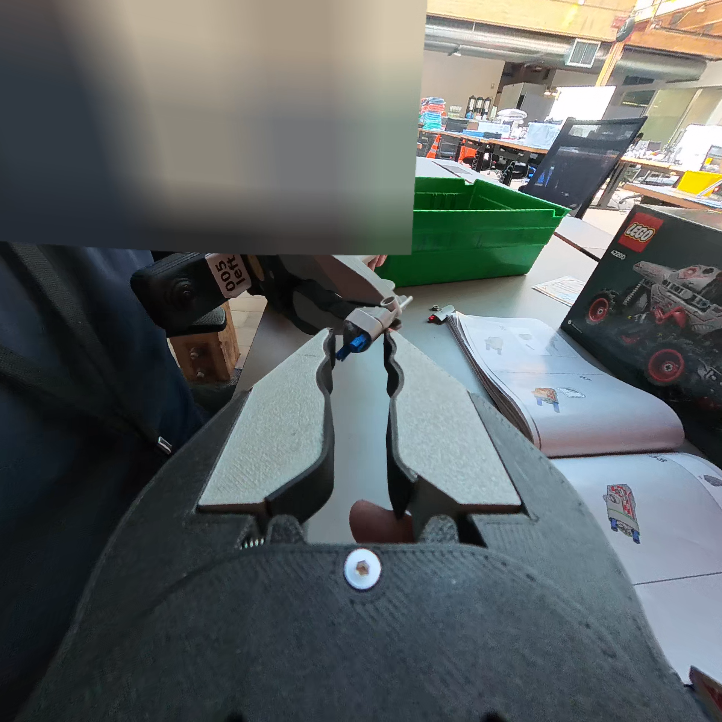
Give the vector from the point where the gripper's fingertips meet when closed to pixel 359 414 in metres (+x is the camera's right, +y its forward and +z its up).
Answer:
(-0.001, 0.089, -0.057)

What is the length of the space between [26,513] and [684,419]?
457 mm

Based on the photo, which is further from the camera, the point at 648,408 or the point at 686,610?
the point at 648,408

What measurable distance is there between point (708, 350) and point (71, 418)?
0.454 m

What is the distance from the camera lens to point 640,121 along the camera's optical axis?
3.837 ft

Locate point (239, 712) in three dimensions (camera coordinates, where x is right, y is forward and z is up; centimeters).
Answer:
(-1.5, 3.7, -4.3)

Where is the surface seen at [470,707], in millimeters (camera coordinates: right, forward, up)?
(14, 37, -43)

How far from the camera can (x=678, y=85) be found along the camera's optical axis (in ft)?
15.861

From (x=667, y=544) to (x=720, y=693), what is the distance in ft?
0.411

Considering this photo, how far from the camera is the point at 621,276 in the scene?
0.989ft

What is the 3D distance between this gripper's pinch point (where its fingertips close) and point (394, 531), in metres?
0.110

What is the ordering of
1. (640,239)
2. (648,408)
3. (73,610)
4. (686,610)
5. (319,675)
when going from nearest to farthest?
(319,675), (686,610), (73,610), (648,408), (640,239)

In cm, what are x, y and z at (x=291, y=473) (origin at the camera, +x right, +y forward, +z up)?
(-1.6, 6.9, -2.6)

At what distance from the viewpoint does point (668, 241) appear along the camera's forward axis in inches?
10.27

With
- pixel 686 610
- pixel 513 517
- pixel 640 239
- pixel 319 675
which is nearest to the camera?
pixel 319 675

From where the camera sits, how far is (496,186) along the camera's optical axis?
54.4cm

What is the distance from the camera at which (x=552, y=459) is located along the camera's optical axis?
21.9 cm

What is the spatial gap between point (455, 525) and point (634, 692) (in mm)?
30

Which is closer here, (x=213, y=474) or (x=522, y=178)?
(x=213, y=474)

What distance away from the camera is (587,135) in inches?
54.30

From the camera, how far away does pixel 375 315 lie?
14.1 centimetres

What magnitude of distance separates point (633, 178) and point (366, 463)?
6589 millimetres

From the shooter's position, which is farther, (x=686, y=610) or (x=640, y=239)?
(x=640, y=239)

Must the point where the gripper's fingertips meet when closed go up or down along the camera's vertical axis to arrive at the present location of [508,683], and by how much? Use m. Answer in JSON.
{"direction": "down", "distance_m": 0.055}

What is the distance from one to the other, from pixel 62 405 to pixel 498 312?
42.4cm

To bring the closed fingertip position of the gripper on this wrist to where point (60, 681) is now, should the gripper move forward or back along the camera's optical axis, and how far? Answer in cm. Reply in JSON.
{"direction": "back", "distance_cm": 11.1}

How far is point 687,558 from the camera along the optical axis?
17.3cm
